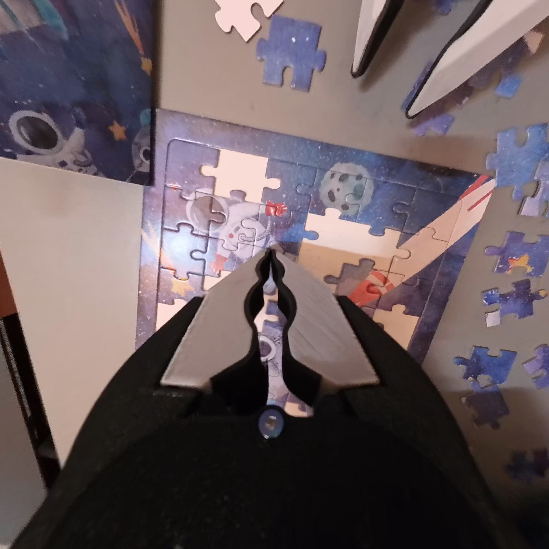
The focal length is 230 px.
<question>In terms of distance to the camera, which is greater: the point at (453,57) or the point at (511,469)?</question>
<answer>That would be the point at (511,469).</answer>
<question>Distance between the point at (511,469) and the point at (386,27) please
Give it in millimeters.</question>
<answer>My estimate is 320 mm.</answer>
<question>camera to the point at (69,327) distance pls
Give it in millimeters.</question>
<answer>Its depth is about 176 mm.</answer>
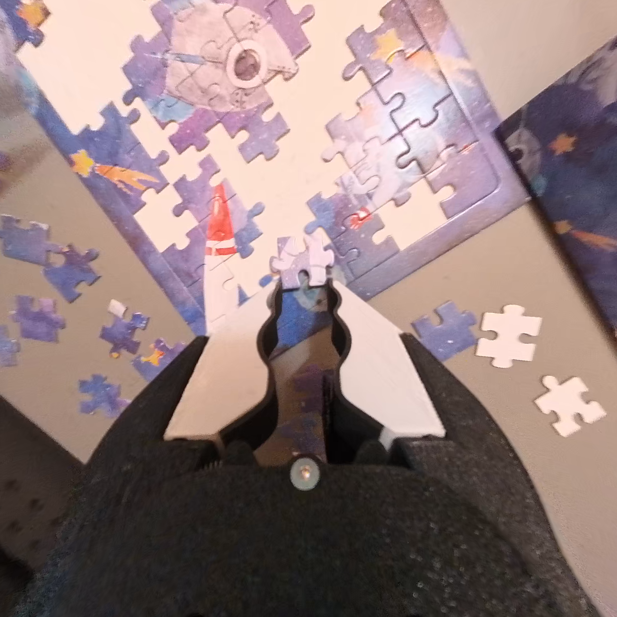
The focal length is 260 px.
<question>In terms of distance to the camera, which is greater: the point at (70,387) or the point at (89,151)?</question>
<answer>That would be the point at (70,387).</answer>
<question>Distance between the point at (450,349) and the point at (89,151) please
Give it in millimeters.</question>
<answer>My estimate is 250 mm.</answer>
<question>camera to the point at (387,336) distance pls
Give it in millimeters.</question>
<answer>Its depth is about 93 mm.</answer>
